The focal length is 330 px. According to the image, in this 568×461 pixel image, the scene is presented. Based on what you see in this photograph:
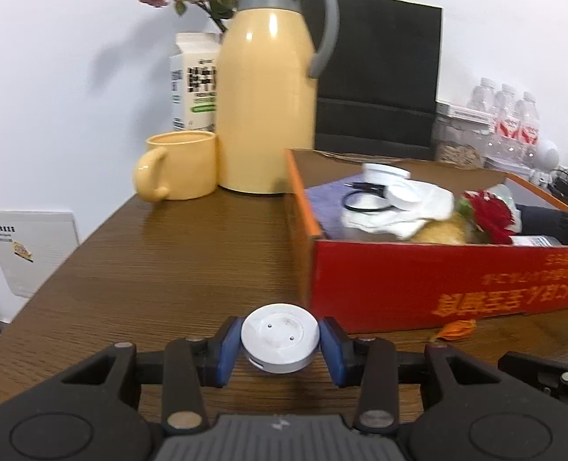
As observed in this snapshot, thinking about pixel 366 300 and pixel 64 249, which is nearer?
pixel 366 300

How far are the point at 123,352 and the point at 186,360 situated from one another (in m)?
0.021

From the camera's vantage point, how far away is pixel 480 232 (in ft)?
0.733

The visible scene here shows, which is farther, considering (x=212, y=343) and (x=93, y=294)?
(x=93, y=294)

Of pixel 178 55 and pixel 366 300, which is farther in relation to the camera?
pixel 178 55

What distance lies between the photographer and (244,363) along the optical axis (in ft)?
0.593

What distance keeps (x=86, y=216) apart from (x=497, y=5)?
1.127 m

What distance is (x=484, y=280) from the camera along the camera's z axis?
0.188 meters

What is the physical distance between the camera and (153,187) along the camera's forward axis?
0.364m

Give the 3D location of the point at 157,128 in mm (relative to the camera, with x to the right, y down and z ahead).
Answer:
(-273, -223, 649)

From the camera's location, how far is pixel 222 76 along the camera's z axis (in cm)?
38.6

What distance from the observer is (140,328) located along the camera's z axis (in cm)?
20.1

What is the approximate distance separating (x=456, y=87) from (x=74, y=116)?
34.25 inches

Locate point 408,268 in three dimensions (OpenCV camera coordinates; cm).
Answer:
(7.1, 2.1, 17.8)

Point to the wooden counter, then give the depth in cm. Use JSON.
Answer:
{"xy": [179, 267], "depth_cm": 27.2}

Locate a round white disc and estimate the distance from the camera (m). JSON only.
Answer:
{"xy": [280, 338], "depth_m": 0.138}

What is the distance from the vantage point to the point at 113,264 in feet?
0.883

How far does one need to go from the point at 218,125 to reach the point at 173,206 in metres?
0.125

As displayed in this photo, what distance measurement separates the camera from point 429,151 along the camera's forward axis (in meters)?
0.538
